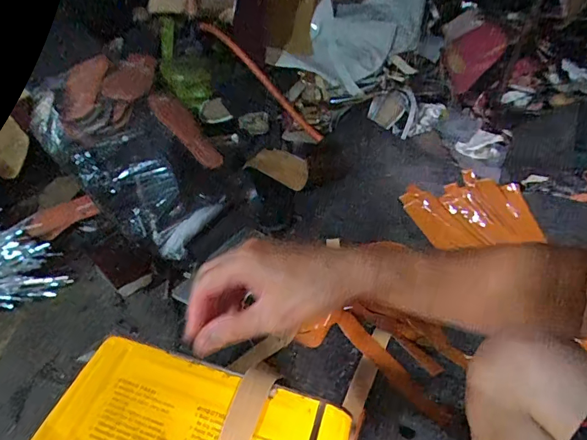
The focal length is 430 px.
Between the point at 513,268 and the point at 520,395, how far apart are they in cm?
12.4

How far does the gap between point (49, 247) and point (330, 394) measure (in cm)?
58.4

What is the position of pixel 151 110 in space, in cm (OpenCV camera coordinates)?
(-31.3, -24.1, 95.1)

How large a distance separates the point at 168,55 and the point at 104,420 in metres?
1.025

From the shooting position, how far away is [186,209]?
0.883m

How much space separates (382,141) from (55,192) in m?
0.759

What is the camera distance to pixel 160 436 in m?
0.337

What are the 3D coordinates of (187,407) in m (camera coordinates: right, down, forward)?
(-0.086, 0.152, 0.351)

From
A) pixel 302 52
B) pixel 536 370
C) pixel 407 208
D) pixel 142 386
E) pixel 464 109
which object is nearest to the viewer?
pixel 142 386

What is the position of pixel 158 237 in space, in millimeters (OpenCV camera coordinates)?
(-269, 35, 865)

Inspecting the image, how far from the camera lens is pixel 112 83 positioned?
96.9cm

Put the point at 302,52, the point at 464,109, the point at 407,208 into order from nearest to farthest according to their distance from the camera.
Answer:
the point at 407,208 < the point at 464,109 < the point at 302,52

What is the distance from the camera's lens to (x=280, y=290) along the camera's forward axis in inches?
12.99

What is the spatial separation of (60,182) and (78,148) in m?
0.090

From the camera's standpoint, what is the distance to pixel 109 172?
899mm

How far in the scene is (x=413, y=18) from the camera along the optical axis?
128.7cm

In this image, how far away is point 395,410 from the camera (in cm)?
55.4

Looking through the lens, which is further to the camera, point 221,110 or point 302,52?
point 302,52

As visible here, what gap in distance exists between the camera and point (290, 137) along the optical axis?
112.7 centimetres

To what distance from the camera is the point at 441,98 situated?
115.0cm

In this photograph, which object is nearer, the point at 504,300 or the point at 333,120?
the point at 504,300

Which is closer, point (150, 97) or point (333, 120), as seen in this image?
point (150, 97)

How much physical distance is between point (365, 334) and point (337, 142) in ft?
1.939
